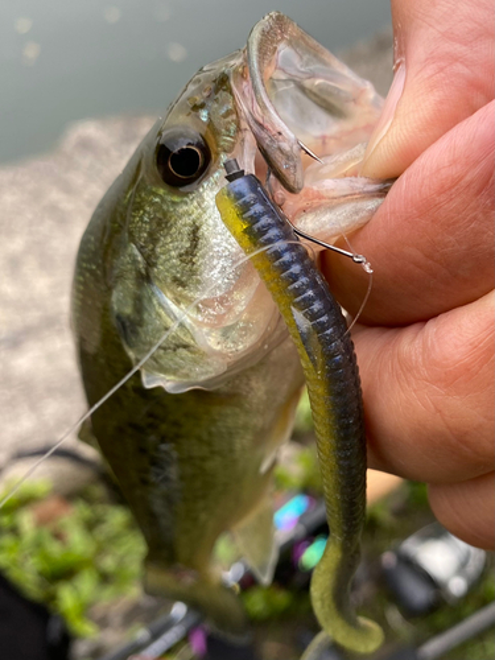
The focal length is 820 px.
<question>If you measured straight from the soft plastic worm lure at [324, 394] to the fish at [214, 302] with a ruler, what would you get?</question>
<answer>25mm.</answer>
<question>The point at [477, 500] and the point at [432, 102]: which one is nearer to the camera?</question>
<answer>The point at [432, 102].</answer>
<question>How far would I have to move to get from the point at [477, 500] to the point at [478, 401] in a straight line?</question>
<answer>26mm.</answer>
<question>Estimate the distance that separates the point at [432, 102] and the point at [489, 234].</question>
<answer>19mm.</answer>
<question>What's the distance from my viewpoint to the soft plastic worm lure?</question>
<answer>105mm.</answer>
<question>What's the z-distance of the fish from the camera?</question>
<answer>122mm.</answer>
